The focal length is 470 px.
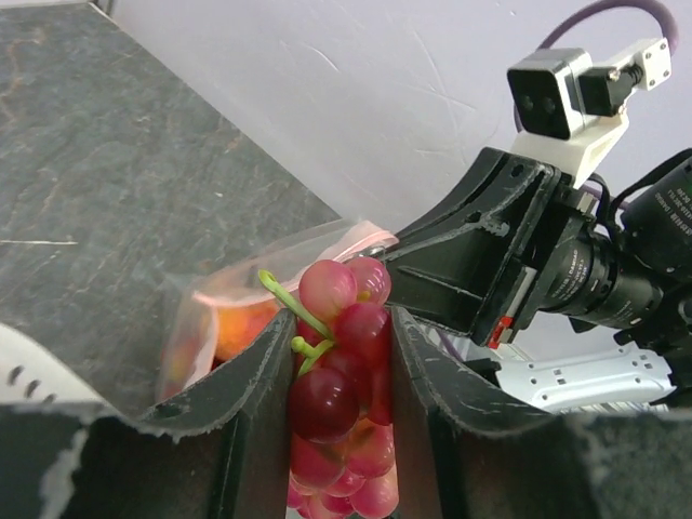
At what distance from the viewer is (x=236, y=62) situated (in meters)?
0.734

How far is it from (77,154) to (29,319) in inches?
8.79

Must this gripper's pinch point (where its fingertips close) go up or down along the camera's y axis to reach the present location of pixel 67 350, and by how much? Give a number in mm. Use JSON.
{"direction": "down", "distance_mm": 62}

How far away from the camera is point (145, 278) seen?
49.7 centimetres

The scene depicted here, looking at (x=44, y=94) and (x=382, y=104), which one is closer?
(x=44, y=94)

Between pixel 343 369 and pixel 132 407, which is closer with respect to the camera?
pixel 343 369

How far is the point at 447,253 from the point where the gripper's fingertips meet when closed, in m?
0.114

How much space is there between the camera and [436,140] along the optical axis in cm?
68.0

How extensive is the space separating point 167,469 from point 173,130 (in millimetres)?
685

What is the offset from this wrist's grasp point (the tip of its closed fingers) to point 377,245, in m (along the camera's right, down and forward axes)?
(0.018, -0.026, 0.096)

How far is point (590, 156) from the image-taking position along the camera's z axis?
24.6 centimetres

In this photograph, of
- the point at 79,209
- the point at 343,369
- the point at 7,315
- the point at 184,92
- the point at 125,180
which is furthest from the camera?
the point at 184,92

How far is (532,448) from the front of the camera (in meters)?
0.038

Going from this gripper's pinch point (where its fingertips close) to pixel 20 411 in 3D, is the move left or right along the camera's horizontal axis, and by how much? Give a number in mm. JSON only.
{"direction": "left", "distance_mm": 24}

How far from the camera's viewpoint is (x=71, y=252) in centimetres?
46.9

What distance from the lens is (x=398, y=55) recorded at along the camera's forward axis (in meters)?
0.641

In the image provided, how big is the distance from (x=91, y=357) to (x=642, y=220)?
443 mm

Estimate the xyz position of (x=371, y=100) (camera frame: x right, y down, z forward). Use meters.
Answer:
(0.037, -0.234, 0.685)

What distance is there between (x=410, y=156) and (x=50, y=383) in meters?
0.567

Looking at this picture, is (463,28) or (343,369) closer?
(343,369)

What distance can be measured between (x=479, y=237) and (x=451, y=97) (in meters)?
0.453

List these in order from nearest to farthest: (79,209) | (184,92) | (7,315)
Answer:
(7,315) < (79,209) < (184,92)

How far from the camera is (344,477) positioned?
132mm

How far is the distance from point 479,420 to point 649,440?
35mm

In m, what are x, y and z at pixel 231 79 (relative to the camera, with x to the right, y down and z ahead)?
(-0.184, -0.291, 0.753)

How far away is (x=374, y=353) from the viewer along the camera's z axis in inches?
4.97

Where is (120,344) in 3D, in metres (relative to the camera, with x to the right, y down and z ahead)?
(-0.213, 0.080, 0.441)
